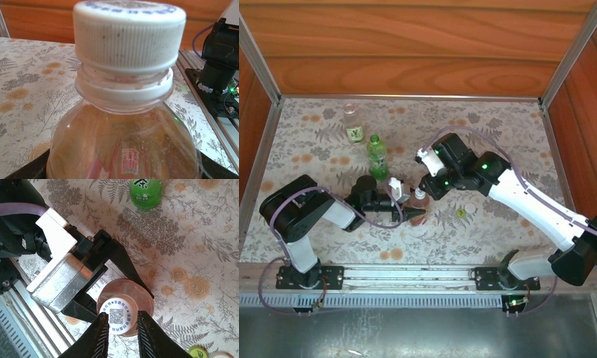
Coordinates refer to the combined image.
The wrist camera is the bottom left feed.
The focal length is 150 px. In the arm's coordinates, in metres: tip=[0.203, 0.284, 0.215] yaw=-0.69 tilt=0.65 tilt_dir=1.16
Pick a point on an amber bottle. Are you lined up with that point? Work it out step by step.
Amber bottle: at (145, 305)
Where the gripper would land if lowered vertically: (127, 314)
Gap right in the image: about 0.012 m
Gap up in the image: about 0.004 m
Image right, in the arm's axes = (cos(yaw), sin(yaw)) = (cos(-0.69), sin(-0.69)) = (0.771, -0.637)
Image up, in the arm's axes = (-sin(yaw), cos(yaw)) = (0.637, 0.771)
Move = gap right * image right + gap up * image up = 0.012 * (0.771, -0.637) + 0.004 * (0.637, 0.771) = (0.012, -0.005) m
Target = tip + move = (0.203, 0.284) + (0.012, -0.005) = (0.215, 0.279) m
Distance to move = sqrt(0.012^2 + (-0.005)^2) = 0.013 m
Lined up (within 0.02 m)? 0.013 < 0.02, so yes
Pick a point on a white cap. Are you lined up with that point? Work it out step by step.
White cap: at (120, 316)
Where the gripper would land if lowered vertically: (127, 314)
Gap right in the image: about -0.004 m
Gap up in the image: about -0.001 m
Image right, in the arm's axes = (cos(yaw), sin(yaw)) = (cos(-0.69), sin(-0.69)) = (0.771, -0.637)
Image up, in the arm's axes = (-sin(yaw), cos(yaw)) = (0.637, 0.771)
Move = gap right * image right + gap up * image up = -0.004 * (0.771, -0.637) + (-0.001) * (0.637, 0.771) = (-0.004, 0.002) m
Target = tip + move = (0.203, 0.284) + (-0.004, 0.002) = (0.199, 0.286) m
Distance to move = sqrt((-0.004)^2 + 0.002^2) = 0.004 m
Lined up (within 0.02 m)? 0.004 < 0.02, so yes
